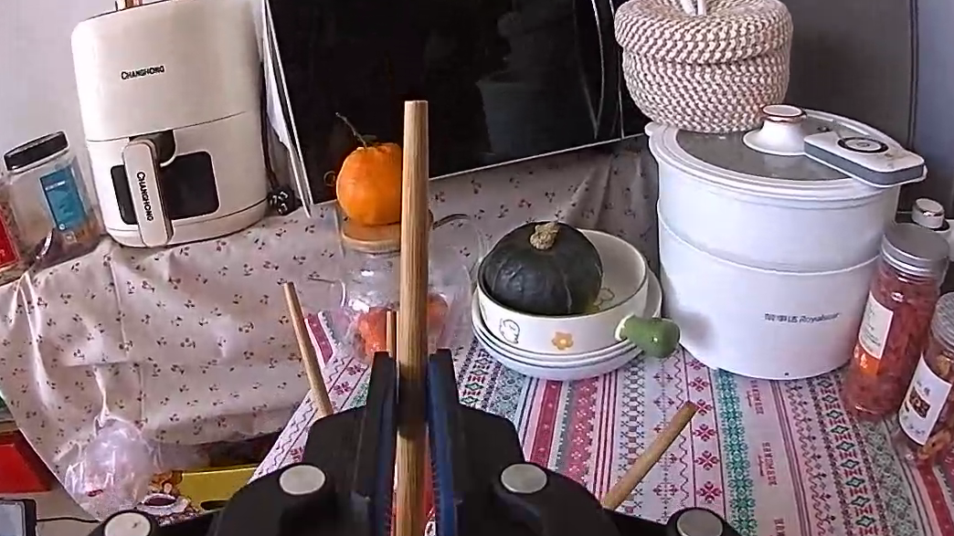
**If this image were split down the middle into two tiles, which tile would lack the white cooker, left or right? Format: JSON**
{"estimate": "left"}

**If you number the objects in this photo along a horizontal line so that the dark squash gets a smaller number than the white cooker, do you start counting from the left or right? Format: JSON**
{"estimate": "left"}

